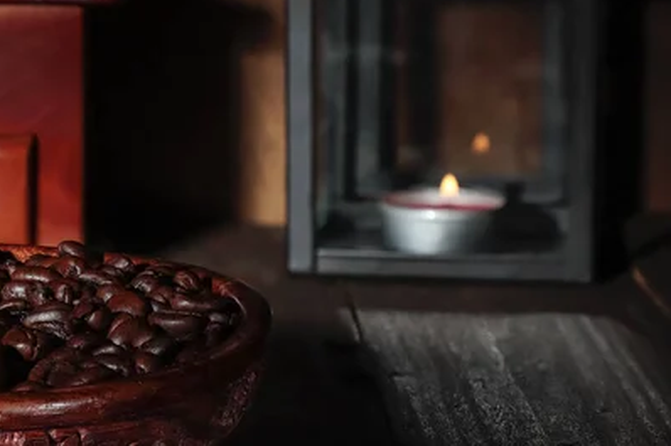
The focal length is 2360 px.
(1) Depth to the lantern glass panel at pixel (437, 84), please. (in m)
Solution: 0.801
